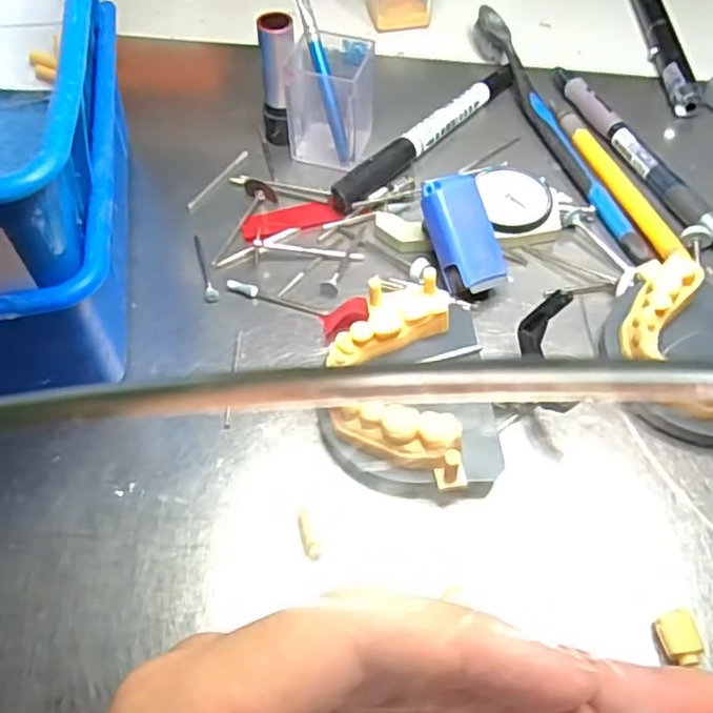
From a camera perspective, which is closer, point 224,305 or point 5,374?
point 5,374

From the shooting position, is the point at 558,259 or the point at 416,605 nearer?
the point at 416,605

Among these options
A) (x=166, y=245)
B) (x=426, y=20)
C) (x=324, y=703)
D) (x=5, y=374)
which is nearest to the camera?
(x=324, y=703)

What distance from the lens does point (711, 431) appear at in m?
0.23

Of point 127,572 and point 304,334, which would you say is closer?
point 127,572

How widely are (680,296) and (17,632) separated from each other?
24.6cm

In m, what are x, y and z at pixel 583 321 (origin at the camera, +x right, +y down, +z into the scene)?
(0.090, -0.014, 0.273)

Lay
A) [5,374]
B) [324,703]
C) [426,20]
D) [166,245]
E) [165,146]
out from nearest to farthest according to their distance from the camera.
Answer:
[324,703] < [5,374] < [166,245] < [165,146] < [426,20]

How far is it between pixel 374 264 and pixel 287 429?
84 millimetres

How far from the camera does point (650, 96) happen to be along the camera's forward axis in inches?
14.59

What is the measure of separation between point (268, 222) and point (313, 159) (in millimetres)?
48

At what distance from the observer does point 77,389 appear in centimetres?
24.2

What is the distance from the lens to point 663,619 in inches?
8.01

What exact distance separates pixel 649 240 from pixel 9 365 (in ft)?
0.83

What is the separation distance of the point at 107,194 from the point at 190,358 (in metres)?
0.07

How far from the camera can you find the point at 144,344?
26.5 centimetres

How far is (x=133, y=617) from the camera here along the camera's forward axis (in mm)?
207

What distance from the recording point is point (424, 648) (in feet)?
0.41

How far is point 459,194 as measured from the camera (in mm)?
267

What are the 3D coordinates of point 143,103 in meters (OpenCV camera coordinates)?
(-0.112, -0.133, 0.361)

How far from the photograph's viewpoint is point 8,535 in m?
0.22

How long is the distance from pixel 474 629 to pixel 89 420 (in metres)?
0.17

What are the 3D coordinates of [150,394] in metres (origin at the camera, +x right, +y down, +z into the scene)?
(-0.076, 0.014, 0.255)
